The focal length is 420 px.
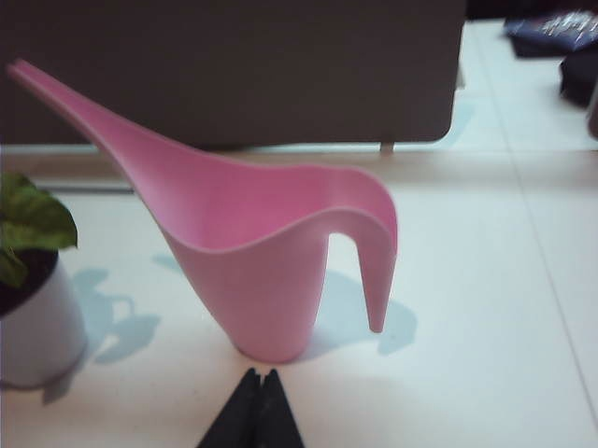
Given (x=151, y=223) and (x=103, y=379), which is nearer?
(x=103, y=379)

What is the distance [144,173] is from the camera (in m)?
0.354

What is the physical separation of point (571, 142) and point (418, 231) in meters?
0.343

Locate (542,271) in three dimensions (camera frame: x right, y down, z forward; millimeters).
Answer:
(283, 58, 507)

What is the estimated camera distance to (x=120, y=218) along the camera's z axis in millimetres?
691

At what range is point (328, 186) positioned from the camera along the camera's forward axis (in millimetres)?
373

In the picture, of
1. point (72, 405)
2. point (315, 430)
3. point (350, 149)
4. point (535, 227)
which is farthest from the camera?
point (350, 149)

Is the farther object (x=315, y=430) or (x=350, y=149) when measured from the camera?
(x=350, y=149)

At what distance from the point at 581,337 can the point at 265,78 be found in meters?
0.556

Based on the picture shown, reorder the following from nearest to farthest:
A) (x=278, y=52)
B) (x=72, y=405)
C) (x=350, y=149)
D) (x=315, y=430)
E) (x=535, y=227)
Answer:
(x=315, y=430)
(x=72, y=405)
(x=535, y=227)
(x=278, y=52)
(x=350, y=149)

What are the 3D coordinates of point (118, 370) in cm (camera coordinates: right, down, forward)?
(-20.5, 16.3, 47.1)

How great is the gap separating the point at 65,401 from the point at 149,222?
0.296 m

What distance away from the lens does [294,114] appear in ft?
2.378

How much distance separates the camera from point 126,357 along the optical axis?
0.483 m

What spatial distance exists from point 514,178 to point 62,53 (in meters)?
0.775

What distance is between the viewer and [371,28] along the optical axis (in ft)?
2.001

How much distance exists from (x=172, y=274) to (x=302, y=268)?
0.967ft

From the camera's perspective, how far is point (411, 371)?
42.8cm

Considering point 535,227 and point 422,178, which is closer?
point 535,227

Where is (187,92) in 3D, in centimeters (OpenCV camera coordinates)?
(-20.3, -22.5, 73.8)

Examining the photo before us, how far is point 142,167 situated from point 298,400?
0.264 m

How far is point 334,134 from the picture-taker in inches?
29.01

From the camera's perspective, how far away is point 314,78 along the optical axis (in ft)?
2.218
